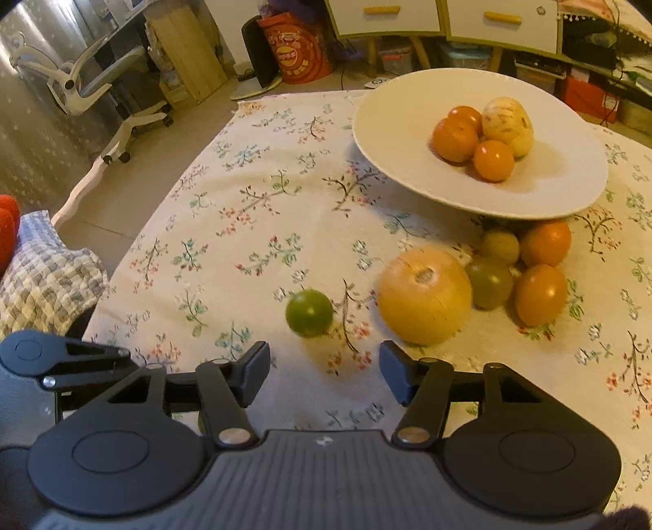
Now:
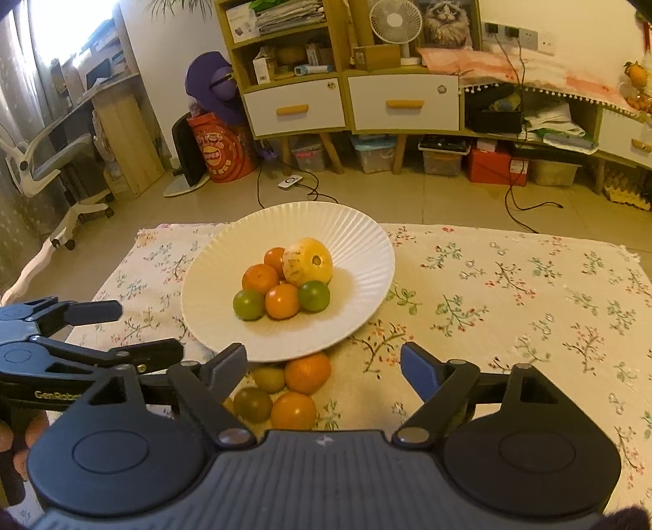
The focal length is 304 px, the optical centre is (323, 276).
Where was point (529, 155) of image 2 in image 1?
[620, 94]
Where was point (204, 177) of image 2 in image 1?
[276, 79]
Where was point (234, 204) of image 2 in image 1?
hidden
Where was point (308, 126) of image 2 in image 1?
[399, 28]
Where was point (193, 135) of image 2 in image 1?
[264, 36]
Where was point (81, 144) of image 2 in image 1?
[134, 56]
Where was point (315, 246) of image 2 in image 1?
[520, 107]
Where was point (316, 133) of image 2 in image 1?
[406, 35]
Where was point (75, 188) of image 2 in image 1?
[126, 102]
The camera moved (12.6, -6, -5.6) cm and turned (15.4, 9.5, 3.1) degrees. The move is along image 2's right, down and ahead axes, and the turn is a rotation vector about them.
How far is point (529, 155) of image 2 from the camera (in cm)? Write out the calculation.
In image 1: (620, 94)
Lens distortion: too large to triangulate
Depth by eye ≈ 81.3 cm
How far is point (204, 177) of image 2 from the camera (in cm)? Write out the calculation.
In image 1: (276, 79)
Lens distortion: too large to triangulate
Depth by eye ≈ 138.2 cm
